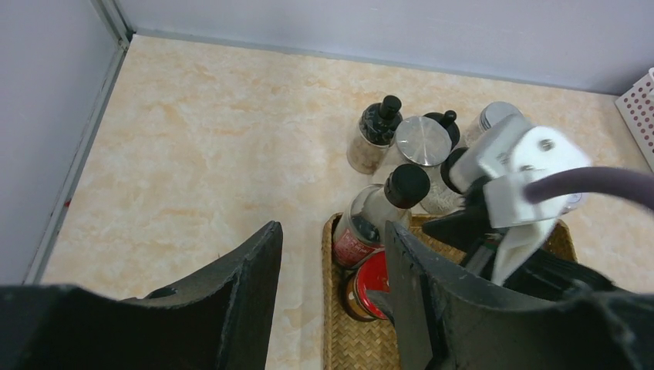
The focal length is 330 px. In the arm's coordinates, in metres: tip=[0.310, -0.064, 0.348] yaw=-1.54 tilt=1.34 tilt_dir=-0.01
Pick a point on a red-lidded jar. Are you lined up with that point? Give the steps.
Red-lidded jar: pixel (369, 279)
Where the gripper would land if lowered vertically: (295, 311)
Error right in the picture ~ 0.066 m
Error up in the picture ~ 0.018 m
Picture right, in the arm's axes = (cos(yaw), sin(yaw)) = (cos(-1.54), sin(-1.54)) = (0.031, -1.000)
Picture up, in the arm's axes = (-sin(yaw), cos(yaw)) = (1.000, 0.031)
Move = error right * picture right + error up * picture up = 0.066 * (0.031, -1.000) + 0.018 * (1.000, 0.031) = (0.020, -0.065) m
Goal = tip + move = (0.310, -0.064) + (0.020, -0.065) = (0.330, -0.129) m
Distance to move = sqrt(0.020**2 + (-0.065)**2) = 0.068 m
Lined up (within 0.02 m)? 0.068 >= 0.02, so no
